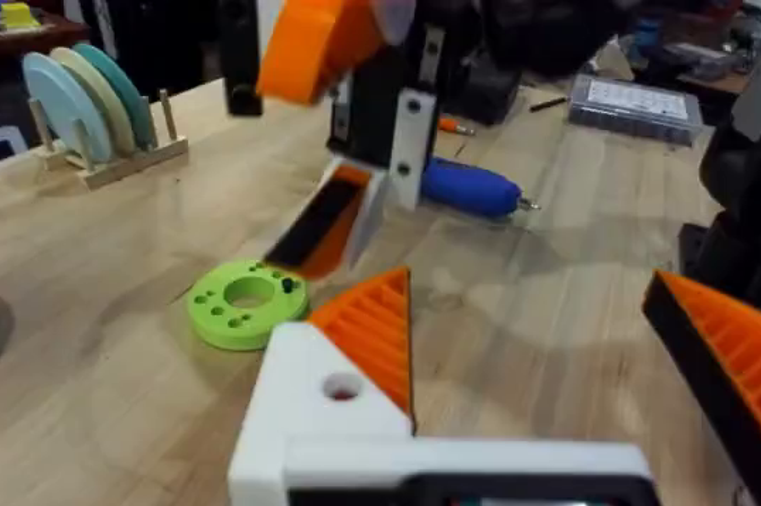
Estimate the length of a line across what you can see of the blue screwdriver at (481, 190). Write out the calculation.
Real size ~ 4.7 cm
Edges: (475, 213), (487, 170)
Apparent size = sqrt((487 - 475)**2 + (213 - 170)**2) = 45 px
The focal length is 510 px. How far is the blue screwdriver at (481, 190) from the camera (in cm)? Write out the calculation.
Depth = focal length * real size / apparent size = 510 * 4.7 / 45 = 53.3 cm
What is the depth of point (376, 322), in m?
0.161
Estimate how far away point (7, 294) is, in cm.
39.4
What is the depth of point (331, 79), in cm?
19.7
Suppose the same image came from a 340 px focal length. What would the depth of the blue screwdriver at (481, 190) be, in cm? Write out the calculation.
Depth = focal length * real size / apparent size = 340 * 4.7 / 45 = 35.5 cm
